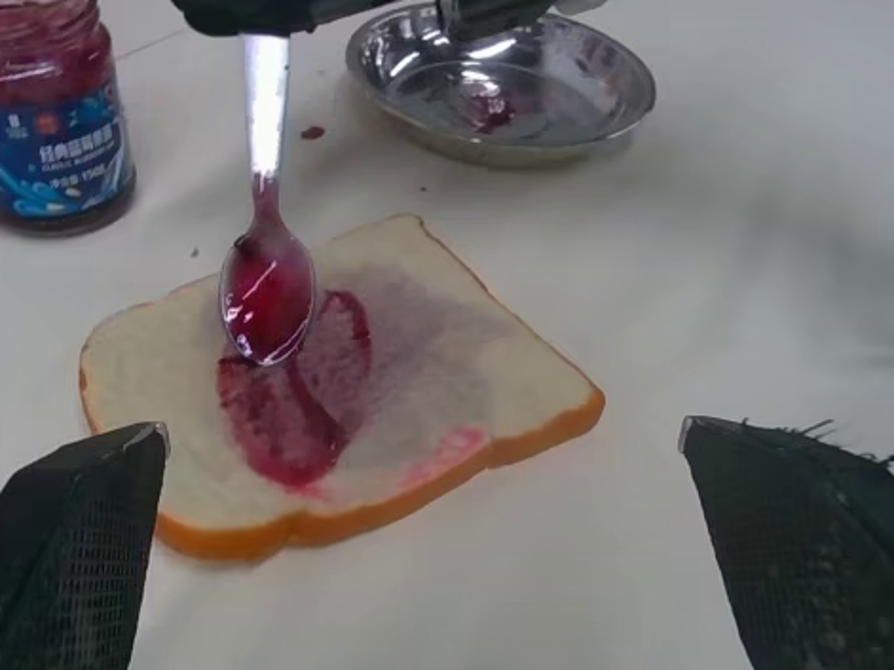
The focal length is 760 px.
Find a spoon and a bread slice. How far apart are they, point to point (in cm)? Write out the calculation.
Spoon: pixel (266, 279), depth ~ 21.7 cm
Bread slice: pixel (418, 388), depth ~ 21.8 cm
Gap across the image ~ 5.4 cm
Depth gap = 21.8 - 21.7 = 0.1 cm
Total distance = sqrt(gap across the image**2 + depth gap**2) = sqrt(5.4**2 + 0.1**2) = 5.4 cm
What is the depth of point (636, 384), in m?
0.243
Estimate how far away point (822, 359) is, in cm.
25.8
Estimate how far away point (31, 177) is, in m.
0.251
